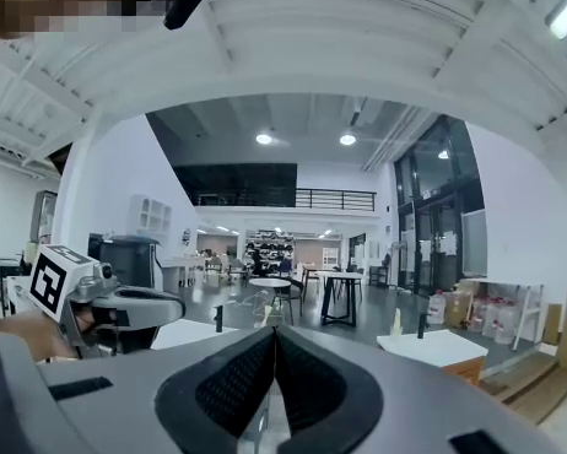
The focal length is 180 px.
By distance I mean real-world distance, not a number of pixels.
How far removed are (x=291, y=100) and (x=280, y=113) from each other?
75.7cm

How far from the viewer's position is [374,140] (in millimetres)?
6038

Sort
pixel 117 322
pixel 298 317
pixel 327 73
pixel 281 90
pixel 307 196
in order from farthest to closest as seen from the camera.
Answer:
pixel 307 196, pixel 298 317, pixel 281 90, pixel 327 73, pixel 117 322

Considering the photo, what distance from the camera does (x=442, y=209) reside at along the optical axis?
385.4 cm

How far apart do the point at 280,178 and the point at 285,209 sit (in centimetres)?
179.7

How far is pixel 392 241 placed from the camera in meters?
5.838

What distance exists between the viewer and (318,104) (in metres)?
5.631

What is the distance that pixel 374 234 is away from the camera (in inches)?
283.72

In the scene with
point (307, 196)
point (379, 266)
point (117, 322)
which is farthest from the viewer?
point (307, 196)

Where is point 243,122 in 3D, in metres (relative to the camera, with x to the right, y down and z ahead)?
(-1.585, -4.264, 6.874)

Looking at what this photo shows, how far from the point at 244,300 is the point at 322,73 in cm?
388.4

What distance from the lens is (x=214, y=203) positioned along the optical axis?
26.268ft

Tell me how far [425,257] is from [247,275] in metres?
5.794

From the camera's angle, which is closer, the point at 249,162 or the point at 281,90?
the point at 281,90

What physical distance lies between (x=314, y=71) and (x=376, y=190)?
703.0cm

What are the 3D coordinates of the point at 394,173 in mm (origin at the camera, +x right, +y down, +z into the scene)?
(4073, -1987, 6146)

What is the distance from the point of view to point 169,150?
7.731 metres

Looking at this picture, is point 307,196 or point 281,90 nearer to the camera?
point 281,90

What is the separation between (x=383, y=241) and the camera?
647.5 centimetres

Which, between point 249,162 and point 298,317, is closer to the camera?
point 298,317

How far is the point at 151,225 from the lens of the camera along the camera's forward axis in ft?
10.452

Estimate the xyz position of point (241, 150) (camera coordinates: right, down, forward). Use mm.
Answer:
(-1809, -3332, 7594)

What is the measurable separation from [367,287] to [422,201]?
3.388m
